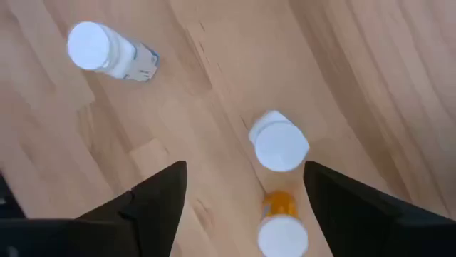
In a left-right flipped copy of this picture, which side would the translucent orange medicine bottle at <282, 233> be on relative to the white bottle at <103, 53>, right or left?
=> Left.
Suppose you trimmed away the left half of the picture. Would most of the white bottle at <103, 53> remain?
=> No.
